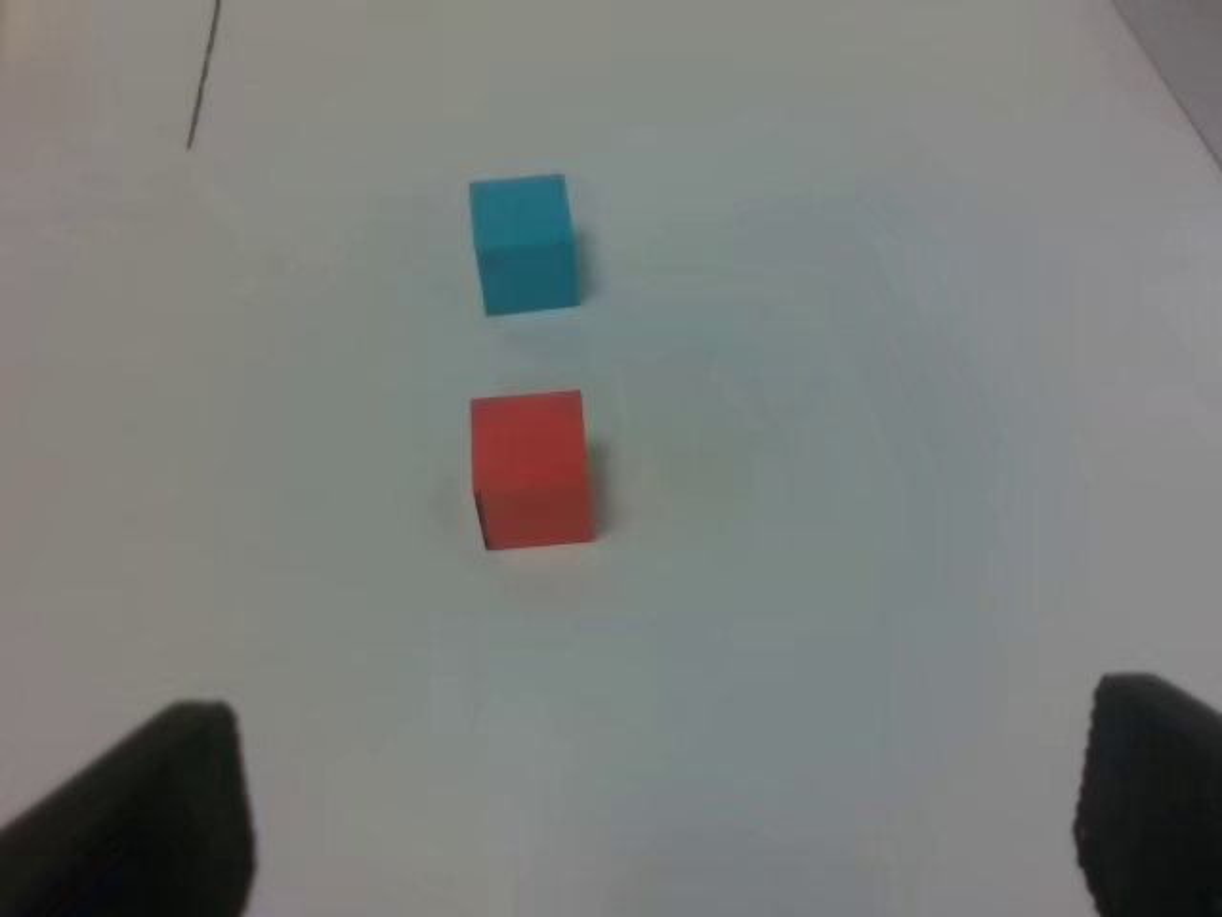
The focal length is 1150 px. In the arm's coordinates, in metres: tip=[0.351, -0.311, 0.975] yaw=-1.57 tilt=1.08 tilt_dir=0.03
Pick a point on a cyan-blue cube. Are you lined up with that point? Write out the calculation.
Cyan-blue cube: at (526, 241)
Spot straight below the gripper: below the image
Offset right in the image ≈ -0.047 m
Offset up in the image ≈ 0.308 m
Image right, in the arm's axes = (cos(yaw), sin(yaw)) = (cos(-1.57), sin(-1.57)) = (0.001, -1.000)
Image up, in the arm's axes = (-sin(yaw), cos(yaw)) = (1.000, 0.001)
Move = offset right × image right + offset up × image up = -0.047 × (0.001, -1.000) + 0.308 × (1.000, 0.001) = (0.308, 0.047) m
Goal = tip + move = (0.351, -0.311) + (0.308, 0.047) = (0.659, -0.264) m
Distance to move = √(0.308² + 0.047²) = 0.312 m
Lined up (within 0.02 m)? 0.312 ≥ 0.02, so no
